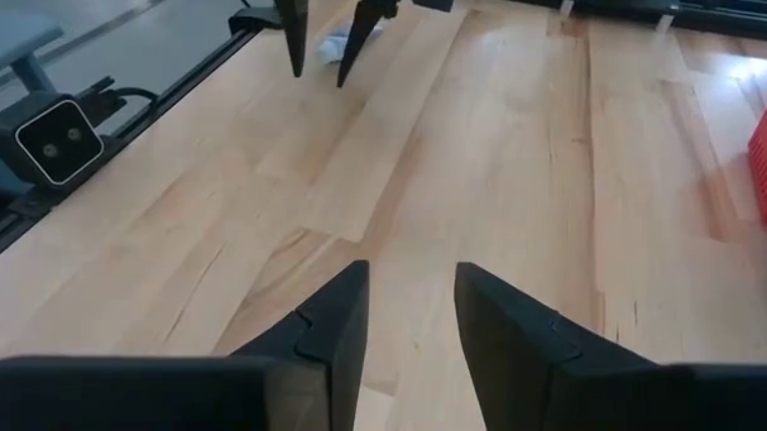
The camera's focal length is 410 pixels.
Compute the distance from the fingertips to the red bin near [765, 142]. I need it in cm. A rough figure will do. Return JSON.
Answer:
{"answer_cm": 33}
